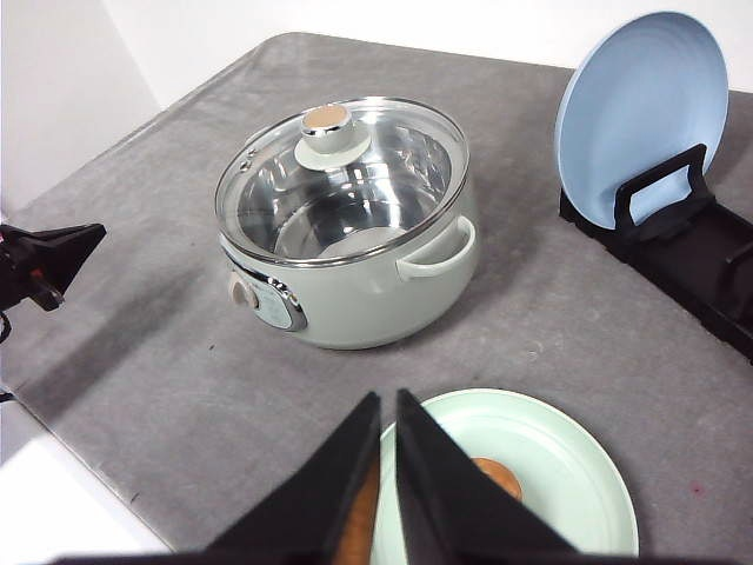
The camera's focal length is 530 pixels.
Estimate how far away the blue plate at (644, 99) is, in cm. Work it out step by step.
Real size: about 19.2 cm
Opposite edges: (557, 166), (723, 60)
Apparent size = sqrt((723 - 557)^2 + (166 - 60)^2) = 197 px
Distance from the camera = focal length * real size / apparent size = 530 * 19.2 / 197 = 51.7 cm
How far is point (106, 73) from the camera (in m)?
1.441
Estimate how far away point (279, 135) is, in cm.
54.8
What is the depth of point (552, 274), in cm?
53.8
